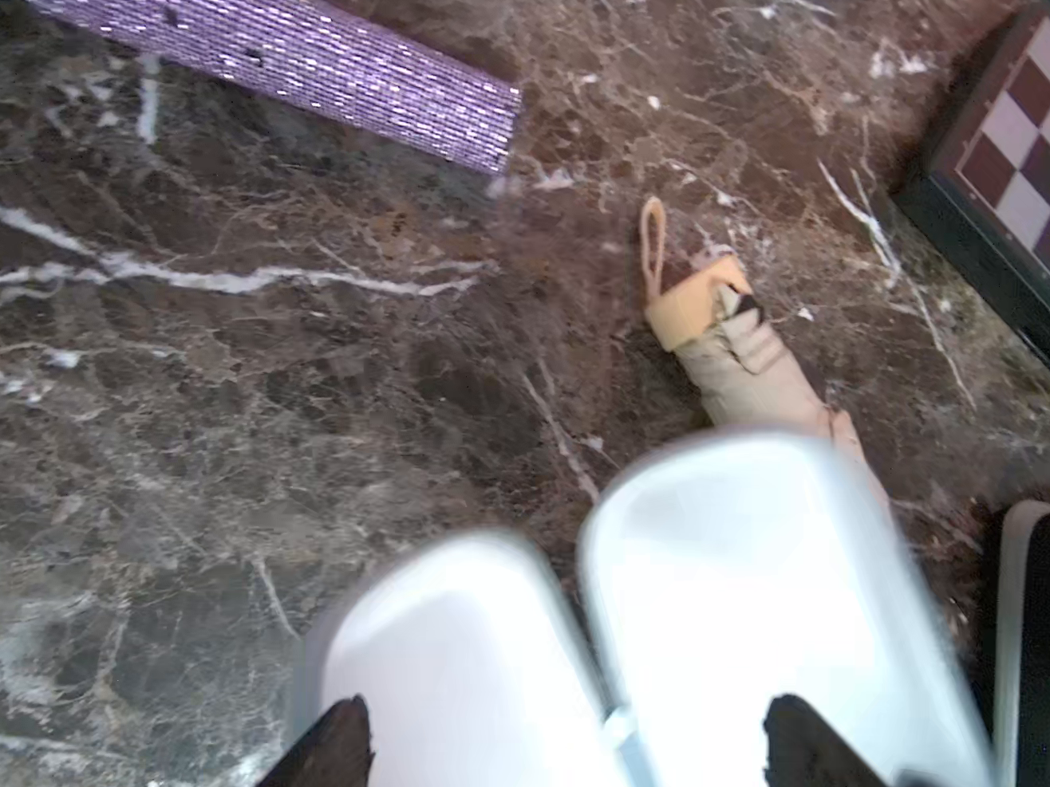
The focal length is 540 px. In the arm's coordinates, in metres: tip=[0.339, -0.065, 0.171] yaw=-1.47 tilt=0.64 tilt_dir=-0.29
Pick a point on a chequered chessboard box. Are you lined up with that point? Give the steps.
Chequered chessboard box: pixel (1044, 193)
Spot straight below the gripper: (507, 639)
Error right in the image ~ 0.330 m
Error up in the image ~ 0.198 m
Image right, in the arm's axes = (cos(yaw), sin(yaw)) = (cos(-1.47), sin(-1.47)) = (0.101, -0.995)
Image up, in the arm's axes = (-sin(yaw), cos(yaw)) = (0.995, 0.101)
Move = error right * image right + error up * image up = 0.330 * (0.101, -0.995) + 0.198 * (0.995, 0.101) = (0.230, -0.308) m
Goal = tip + move = (0.339, -0.065) + (0.230, -0.308) = (0.569, -0.373) m
Distance to move = sqrt(0.230**2 + (-0.308)**2) = 0.384 m
Lined up (within 0.02 m)? 0.384 >= 0.02, so no
